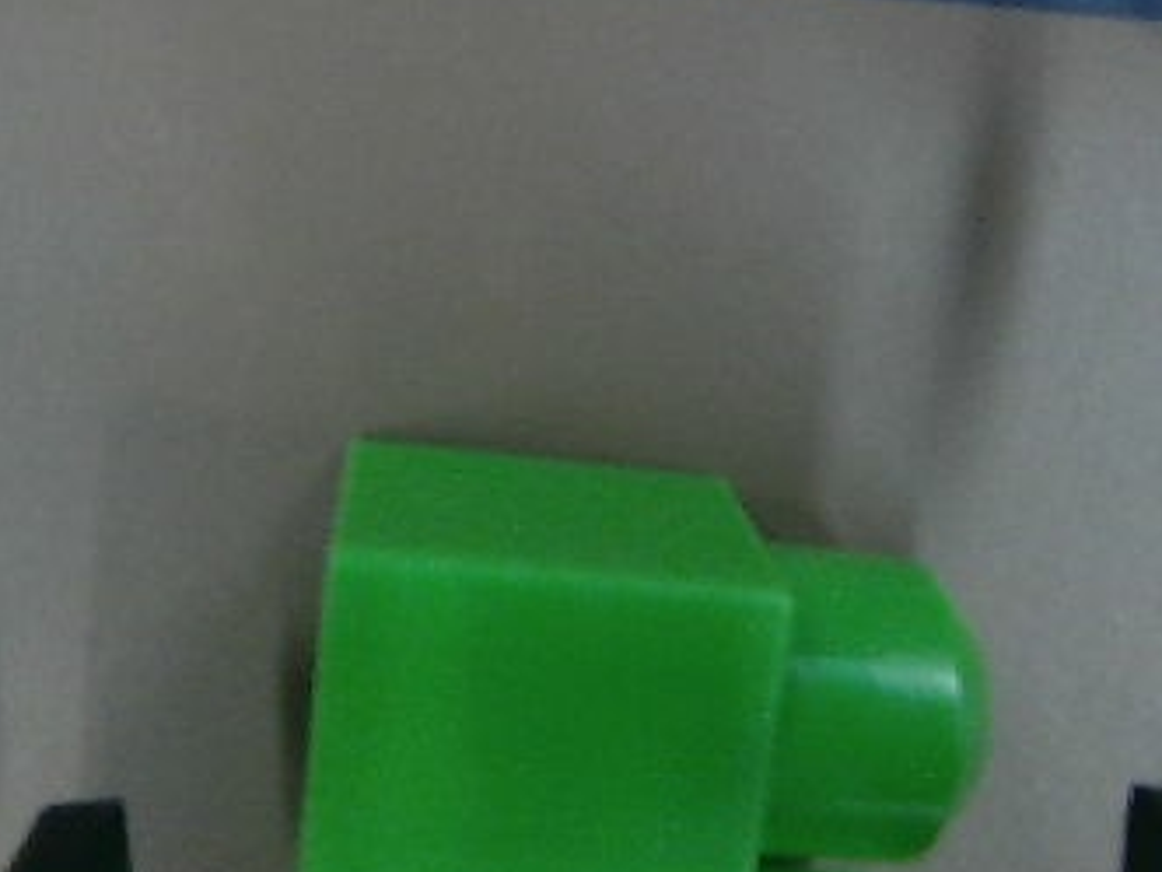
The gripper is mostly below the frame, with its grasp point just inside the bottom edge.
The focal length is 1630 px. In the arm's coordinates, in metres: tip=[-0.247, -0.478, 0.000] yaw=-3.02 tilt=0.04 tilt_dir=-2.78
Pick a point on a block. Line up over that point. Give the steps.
Block: pixel (561, 775)
Where the gripper would land: (617, 831)
Offset right in the picture: about -0.007 m
Offset up in the picture: about 0.019 m
Picture right, in the arm's axes = (cos(yaw), sin(yaw)) = (cos(-3.02), sin(-3.02)) = (-0.993, -0.121)
Picture up, in the arm's axes = (-sin(yaw), cos(yaw)) = (0.121, -0.993)
Move = offset right * picture right + offset up * picture up = -0.007 * (-0.993, -0.121) + 0.019 * (0.121, -0.993) = (0.009, -0.018) m
Target = tip + move = (-0.247, -0.478) + (0.009, -0.018) = (-0.238, -0.496) m
Length of the move = sqrt(0.009^2 + (-0.018)^2) = 0.02012 m
Lined up already (within 0.02 m)? 0.02012 >= 0.02, so no
